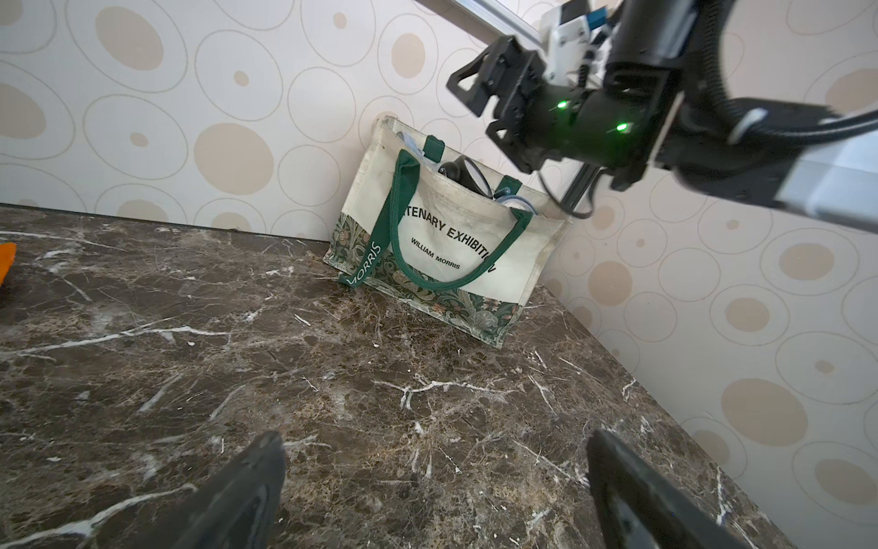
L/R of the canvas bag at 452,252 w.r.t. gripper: right
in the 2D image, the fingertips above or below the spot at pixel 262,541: above
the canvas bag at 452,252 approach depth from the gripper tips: 33.8 centimeters
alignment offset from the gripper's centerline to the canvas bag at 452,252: 2.5 centimeters to the right, 8.3 centimeters down
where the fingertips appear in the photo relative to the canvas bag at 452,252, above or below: below
